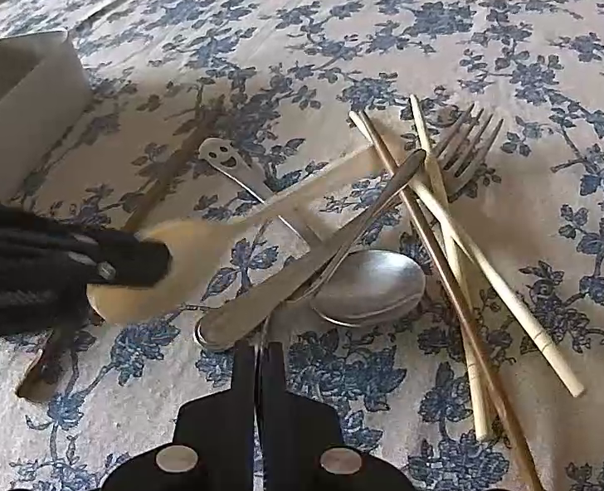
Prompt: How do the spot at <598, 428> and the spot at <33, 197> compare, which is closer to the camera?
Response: The spot at <598, 428>.

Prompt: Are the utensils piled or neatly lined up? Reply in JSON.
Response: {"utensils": "piled"}

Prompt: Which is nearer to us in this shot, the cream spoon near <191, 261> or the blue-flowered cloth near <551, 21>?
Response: The cream spoon.

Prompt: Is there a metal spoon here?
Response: Yes, a shiny metal spoon lies near the middle of the pile.

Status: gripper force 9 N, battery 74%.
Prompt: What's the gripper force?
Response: The gripper force is 9 N.

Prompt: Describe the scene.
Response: A loose pile of utensils, including spoons, a fork and chopsticks, lies on a pale cloth with blue flowers. A black gripper reaches in from the bottom, and another dark object is over the pale spoon at the left. Part of a white box shows at the upper left.

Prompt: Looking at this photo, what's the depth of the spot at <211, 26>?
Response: Approx. 15.5 inches.

